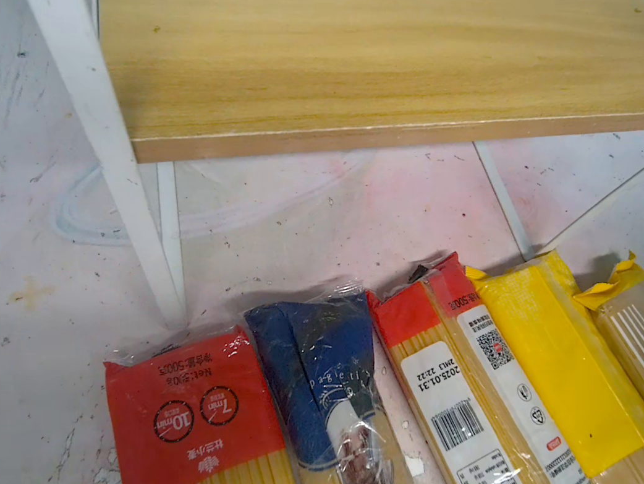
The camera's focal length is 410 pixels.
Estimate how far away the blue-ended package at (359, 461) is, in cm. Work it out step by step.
Real size ≈ 5.9 cm
Edge pixels: (300, 480), (399, 449)
Size in the image = sqrt((399 - 300)^2 + (480 - 449)^2) = 104 px
Distance = focal length * real size / size in the image = 410 * 5.9 / 104 = 23.3 cm
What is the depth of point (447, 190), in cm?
36.6
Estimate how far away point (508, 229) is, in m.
0.36
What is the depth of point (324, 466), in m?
0.23
